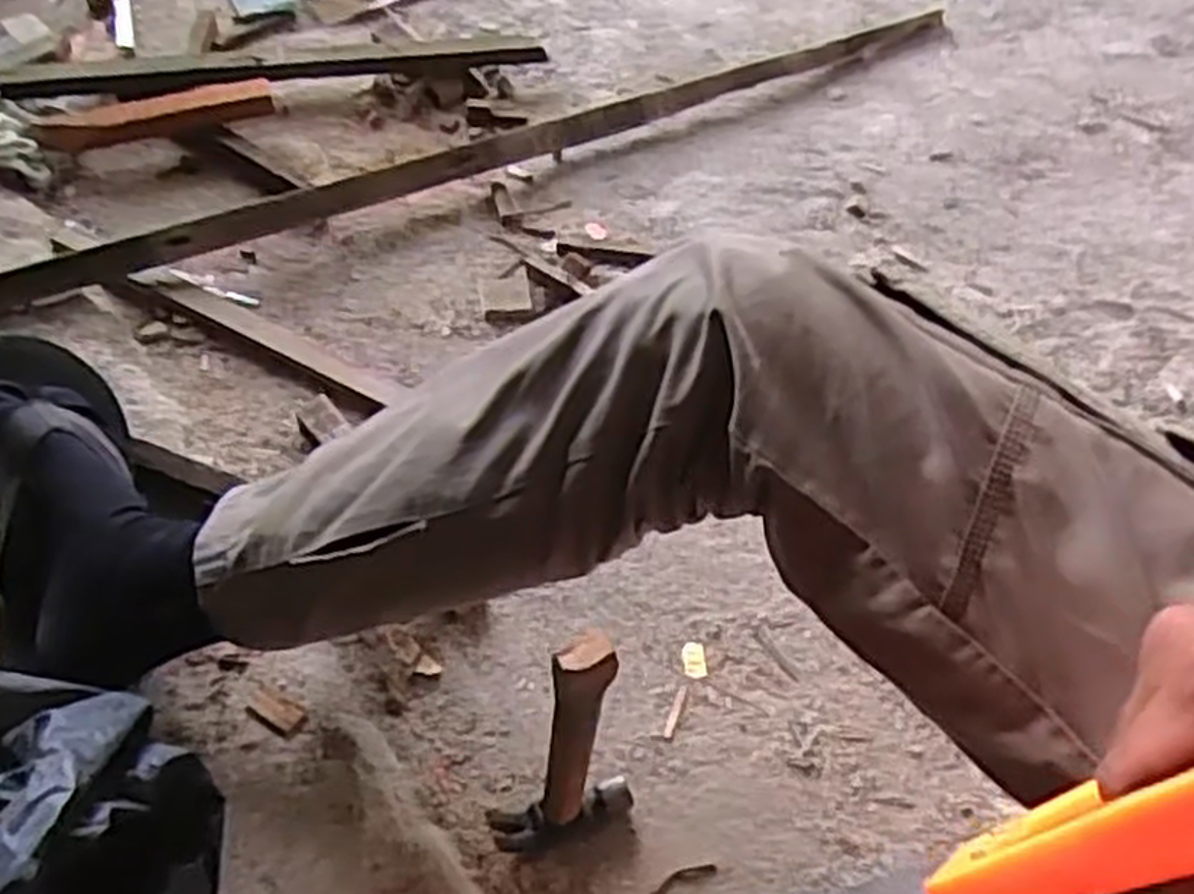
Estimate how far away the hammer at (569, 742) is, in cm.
57.7
